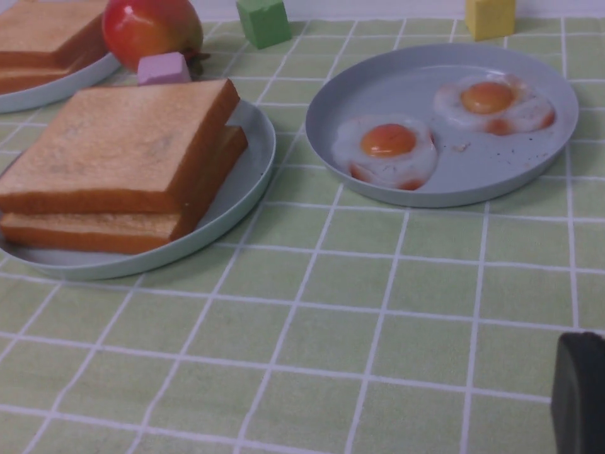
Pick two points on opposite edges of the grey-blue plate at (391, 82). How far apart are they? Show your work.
Actual span ≈ 18.2 cm
Opposite edges: (305, 125), (576, 125)
Span in the image = 576 - 305 = 271 px
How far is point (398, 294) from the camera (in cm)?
30.4
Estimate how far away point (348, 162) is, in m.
0.38
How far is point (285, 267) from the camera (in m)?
0.33
